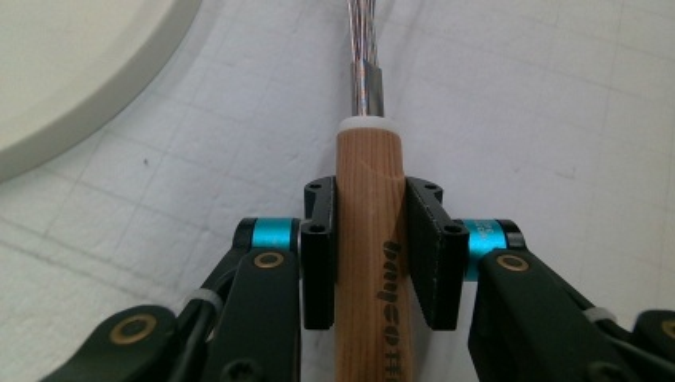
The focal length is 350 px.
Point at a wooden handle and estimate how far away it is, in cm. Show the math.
Position in the image: (373, 346)
Edge pixels: (339, 254), (405, 254)
Size in pixels = 405 - 339 = 66 px
Physical size ≈ 1.5 cm
Depth = focal length * physical size / size in pixels = 350 * 1.5 / 66 = 8.0 cm
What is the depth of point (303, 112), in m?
0.12
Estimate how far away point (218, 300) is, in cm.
6.5
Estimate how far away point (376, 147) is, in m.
0.09
